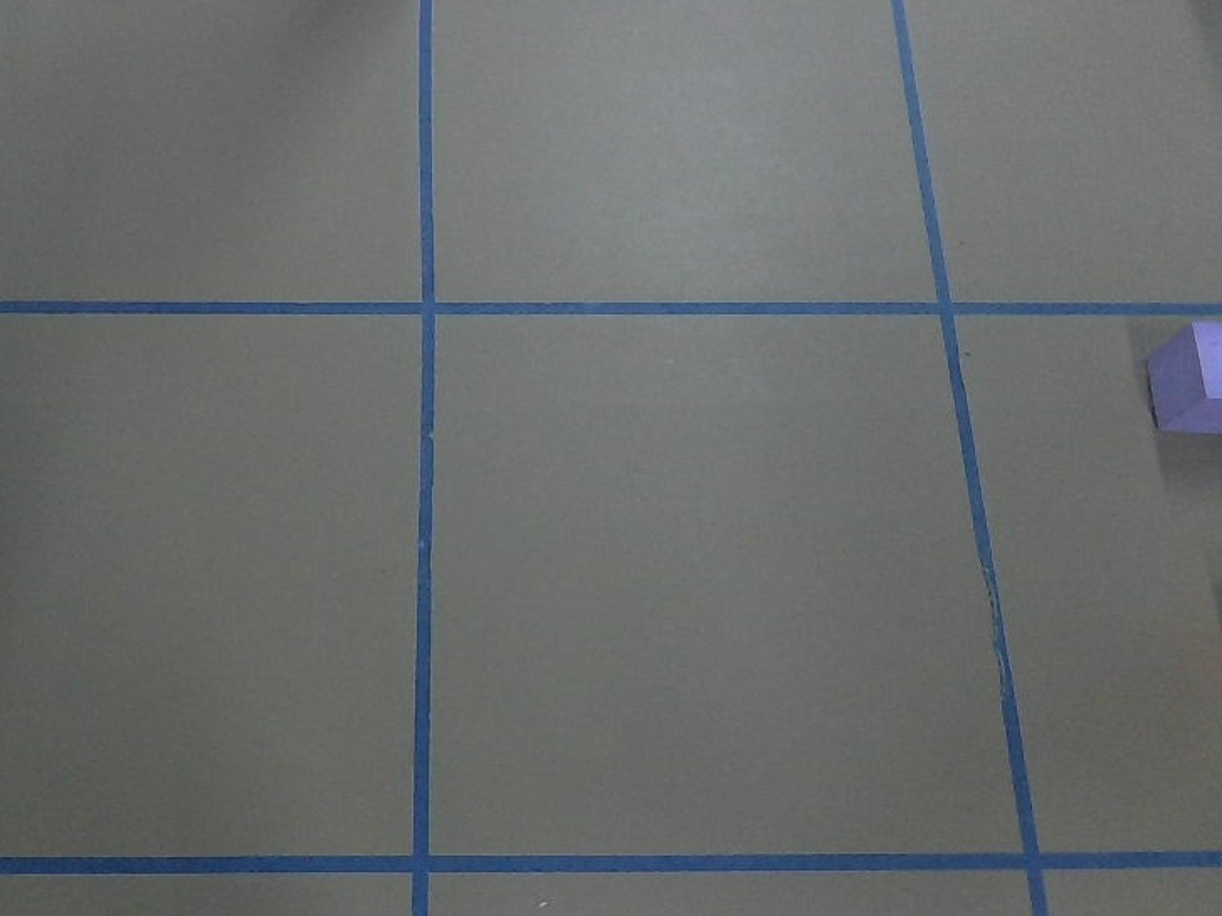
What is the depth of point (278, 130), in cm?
95.8
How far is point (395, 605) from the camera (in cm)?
81.9
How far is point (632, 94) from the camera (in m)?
0.976
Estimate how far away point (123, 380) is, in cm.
88.1
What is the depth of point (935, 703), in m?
0.795
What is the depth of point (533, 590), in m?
0.825
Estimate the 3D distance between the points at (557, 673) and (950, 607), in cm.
28.2
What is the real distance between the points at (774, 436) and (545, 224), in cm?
24.5
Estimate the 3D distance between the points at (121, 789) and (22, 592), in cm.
15.7
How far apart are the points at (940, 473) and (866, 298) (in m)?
0.148
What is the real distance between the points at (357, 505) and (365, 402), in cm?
8.0
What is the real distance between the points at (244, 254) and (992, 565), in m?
0.605
